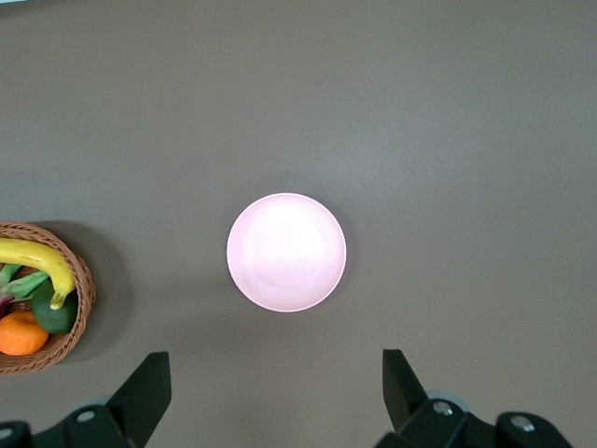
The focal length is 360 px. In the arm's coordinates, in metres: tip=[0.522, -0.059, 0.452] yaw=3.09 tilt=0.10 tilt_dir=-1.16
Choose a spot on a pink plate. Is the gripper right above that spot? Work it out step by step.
Pink plate: at (286, 253)
Going straight down, the gripper lands at: (303, 252)
Offset right in the picture ≈ -0.028 m
Offset up in the picture ≈ 0.000 m
Picture right, in the arm's axes = (cos(yaw), sin(yaw)) = (cos(3.09), sin(3.09)) = (-0.999, 0.052)
Picture up, in the arm's axes = (-sin(yaw), cos(yaw)) = (-0.052, -0.999)
Move = offset right × picture right + offset up × picture up = -0.028 × (-0.999, 0.052) + 0.000 × (-0.052, -0.999) = (0.028, -0.001) m
New position = tip + move = (0.522, -0.059) + (0.028, -0.001) = (0.550, -0.060) m
Distance to move = √(0.028² + (-0.001)²) = 0.028 m
Lined up (within 0.02 m)? 0.028 ≥ 0.02, so no
